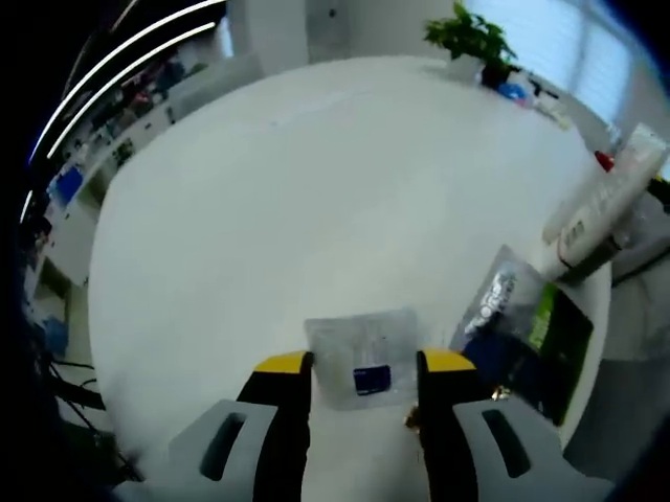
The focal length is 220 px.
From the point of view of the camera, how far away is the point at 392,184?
228mm

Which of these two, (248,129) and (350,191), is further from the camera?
(248,129)

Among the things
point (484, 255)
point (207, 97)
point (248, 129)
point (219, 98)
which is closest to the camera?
point (484, 255)

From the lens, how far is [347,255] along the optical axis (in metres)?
0.183

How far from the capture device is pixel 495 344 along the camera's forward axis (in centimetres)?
13.7

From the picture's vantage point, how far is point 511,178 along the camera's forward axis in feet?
0.800

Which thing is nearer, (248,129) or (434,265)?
(434,265)

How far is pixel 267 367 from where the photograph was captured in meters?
0.082

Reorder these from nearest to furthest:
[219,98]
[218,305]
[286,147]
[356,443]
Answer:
1. [356,443]
2. [218,305]
3. [286,147]
4. [219,98]

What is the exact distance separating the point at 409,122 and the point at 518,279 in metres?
0.294

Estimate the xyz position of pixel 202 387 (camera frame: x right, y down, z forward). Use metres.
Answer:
(-0.123, 0.104, 0.122)

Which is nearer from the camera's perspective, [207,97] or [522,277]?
[522,277]

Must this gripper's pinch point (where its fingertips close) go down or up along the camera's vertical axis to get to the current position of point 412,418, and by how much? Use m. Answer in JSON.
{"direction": "down", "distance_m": 0.057}

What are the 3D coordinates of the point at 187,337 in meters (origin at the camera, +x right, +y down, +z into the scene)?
(-0.147, 0.070, 0.143)

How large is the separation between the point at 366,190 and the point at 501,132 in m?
0.363

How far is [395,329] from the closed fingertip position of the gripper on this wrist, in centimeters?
2.7

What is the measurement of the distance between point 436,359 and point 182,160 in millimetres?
491

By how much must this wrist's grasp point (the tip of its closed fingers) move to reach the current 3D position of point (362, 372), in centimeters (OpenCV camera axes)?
(0.6, 1.8, -0.5)

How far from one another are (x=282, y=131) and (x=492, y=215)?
0.333 m

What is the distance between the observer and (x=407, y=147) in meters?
0.270

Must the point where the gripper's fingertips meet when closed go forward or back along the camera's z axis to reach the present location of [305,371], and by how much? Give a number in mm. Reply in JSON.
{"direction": "back", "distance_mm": 40}

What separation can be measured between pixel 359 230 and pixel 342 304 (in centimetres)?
6.9

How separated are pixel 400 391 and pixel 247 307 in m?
0.130

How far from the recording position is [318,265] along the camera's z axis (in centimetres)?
17.9

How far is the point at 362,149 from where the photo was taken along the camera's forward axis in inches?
10.53

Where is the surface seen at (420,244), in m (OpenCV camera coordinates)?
(0.056, -0.011, 0.187)

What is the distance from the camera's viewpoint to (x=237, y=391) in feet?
0.409
